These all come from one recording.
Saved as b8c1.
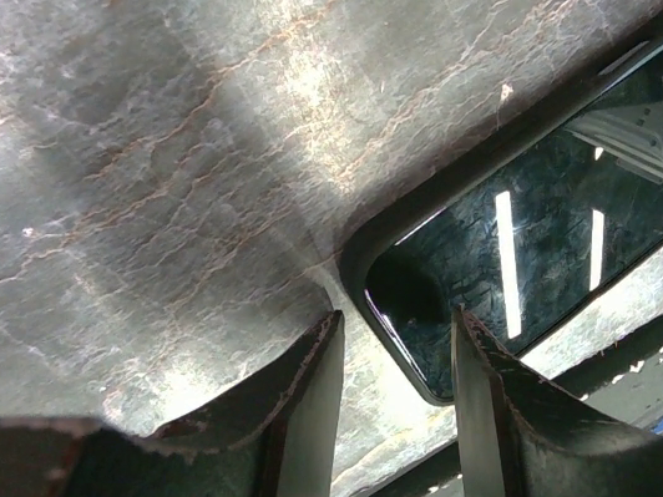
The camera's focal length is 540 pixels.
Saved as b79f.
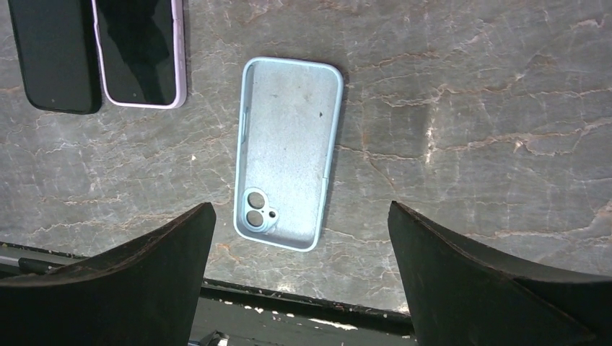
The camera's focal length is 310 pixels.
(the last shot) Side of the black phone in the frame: left.
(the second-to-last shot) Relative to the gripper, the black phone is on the right.
